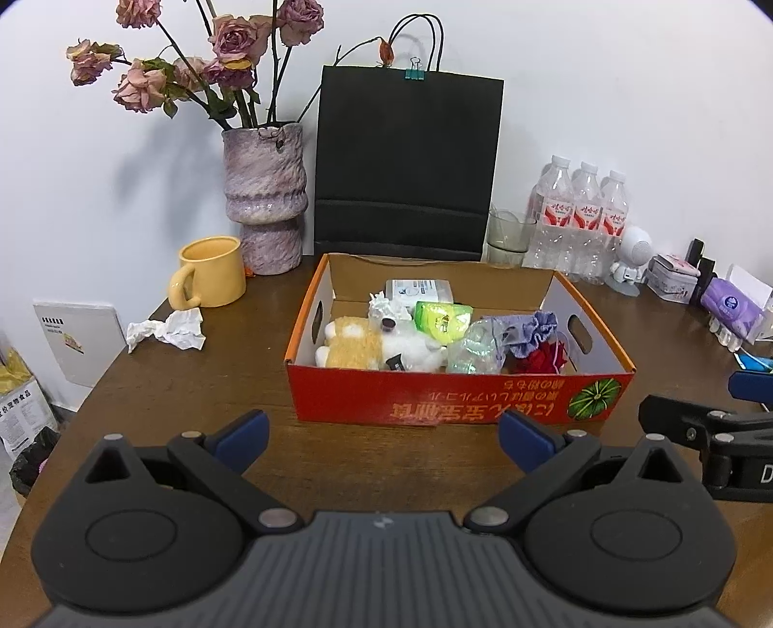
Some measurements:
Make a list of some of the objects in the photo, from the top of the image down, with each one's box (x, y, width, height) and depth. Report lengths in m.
1. dried pink rose: [208, 14, 64, 56]; 0.287 m
2. dried pink rose: [173, 57, 34, 35]; 0.373 m
3. dried pink rose: [113, 59, 53, 54]; 0.283 m
4. dried pink rose: [201, 59, 52, 30]; 0.307 m
5. black paper bag: [315, 66, 189, 194]; 0.469 m
6. marbled flower vase: [222, 123, 86, 152]; 0.467 m
7. clear plastic water bottle: [533, 155, 41, 117]; 0.538 m
8. clear plastic water bottle: [599, 171, 30, 66]; 0.536 m
9. clear drinking glass: [487, 206, 49, 60]; 0.557 m
10. yellow mug: [168, 236, 78, 74]; 0.448 m
11. red cardboard box: [285, 254, 350, 172]; 0.347 m
12. crumpled white tissue: [369, 291, 43, 37]; 0.386 m
13. green snack packet: [414, 301, 59, 44]; 0.409 m
14. crumpled white tissue: [126, 308, 79, 45]; 0.405 m
15. plush toy: [315, 317, 131, 55]; 0.331 m

